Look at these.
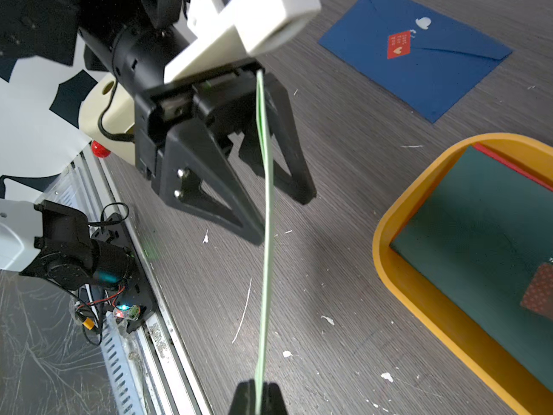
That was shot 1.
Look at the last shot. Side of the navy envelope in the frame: right.
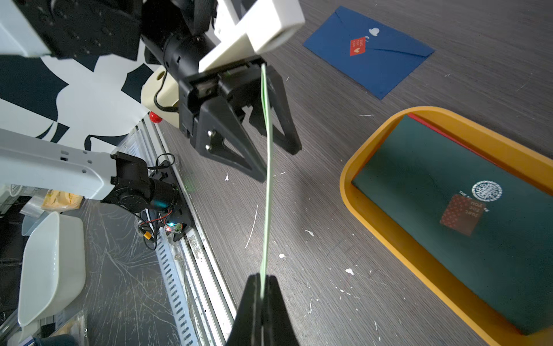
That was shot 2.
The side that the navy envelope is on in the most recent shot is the right.
